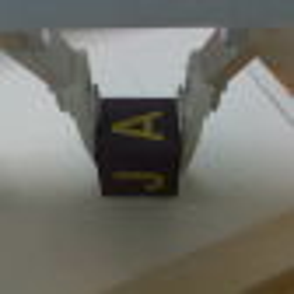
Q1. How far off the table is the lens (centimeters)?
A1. 17.6 centimeters

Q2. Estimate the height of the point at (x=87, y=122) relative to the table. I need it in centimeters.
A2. 4.2 centimeters

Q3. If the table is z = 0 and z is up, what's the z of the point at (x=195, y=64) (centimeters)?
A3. 6.6 centimeters

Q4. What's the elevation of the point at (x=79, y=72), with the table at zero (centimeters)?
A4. 6.5 centimeters

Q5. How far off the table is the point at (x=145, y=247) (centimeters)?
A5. 0.0 centimeters

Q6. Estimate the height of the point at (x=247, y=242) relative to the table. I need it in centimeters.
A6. 6.5 centimeters

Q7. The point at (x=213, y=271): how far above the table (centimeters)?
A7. 6.5 centimeters

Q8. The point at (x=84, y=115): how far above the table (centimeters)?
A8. 4.7 centimeters

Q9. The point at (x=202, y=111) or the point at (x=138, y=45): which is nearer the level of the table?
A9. The point at (x=138, y=45)

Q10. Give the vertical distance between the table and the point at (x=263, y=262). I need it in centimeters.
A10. 6.5 centimeters

